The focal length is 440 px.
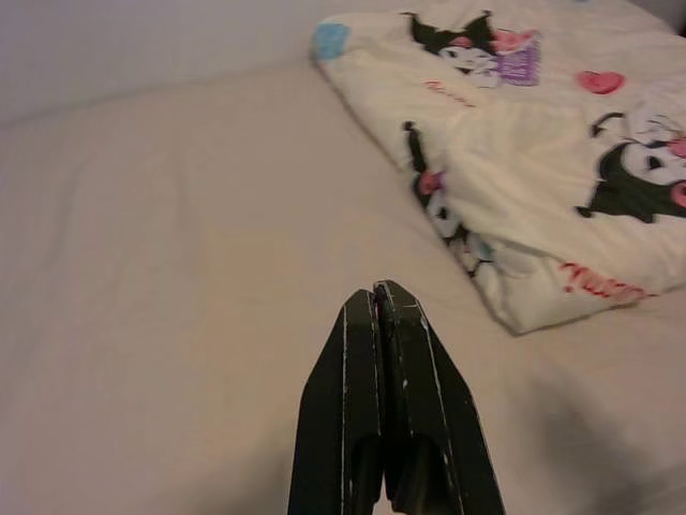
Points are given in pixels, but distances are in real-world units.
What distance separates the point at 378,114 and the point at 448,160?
22.1 cm

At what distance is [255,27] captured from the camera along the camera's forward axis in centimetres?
83.8

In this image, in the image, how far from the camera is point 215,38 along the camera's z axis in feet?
2.716

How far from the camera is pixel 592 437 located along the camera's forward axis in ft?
1.340

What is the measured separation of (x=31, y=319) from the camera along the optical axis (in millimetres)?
499

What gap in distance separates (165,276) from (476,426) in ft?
1.698

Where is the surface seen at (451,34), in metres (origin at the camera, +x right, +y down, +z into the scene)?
(0.201, -0.435, 0.858)

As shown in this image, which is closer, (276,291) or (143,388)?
(143,388)

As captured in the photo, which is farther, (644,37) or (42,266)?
(644,37)

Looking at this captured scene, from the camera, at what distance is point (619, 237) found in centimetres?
46.8

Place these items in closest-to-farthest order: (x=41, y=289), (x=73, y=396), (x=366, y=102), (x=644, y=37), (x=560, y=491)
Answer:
1. (x=560, y=491)
2. (x=73, y=396)
3. (x=41, y=289)
4. (x=366, y=102)
5. (x=644, y=37)

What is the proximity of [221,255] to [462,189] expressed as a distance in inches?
11.85

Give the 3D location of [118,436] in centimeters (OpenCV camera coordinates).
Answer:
(-21.4, 16.6, 40.5)

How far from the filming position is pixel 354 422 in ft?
0.223

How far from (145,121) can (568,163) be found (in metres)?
0.694

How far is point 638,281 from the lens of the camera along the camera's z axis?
46.0 cm

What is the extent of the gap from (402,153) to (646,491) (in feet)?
1.561

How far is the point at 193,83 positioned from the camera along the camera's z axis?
0.853 m

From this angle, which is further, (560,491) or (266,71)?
(266,71)

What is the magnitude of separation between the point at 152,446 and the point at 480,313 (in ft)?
1.164

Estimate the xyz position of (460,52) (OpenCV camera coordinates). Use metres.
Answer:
(0.211, -0.388, 0.830)

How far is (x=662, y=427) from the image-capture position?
1.374 feet

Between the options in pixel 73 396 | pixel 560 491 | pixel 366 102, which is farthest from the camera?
pixel 366 102
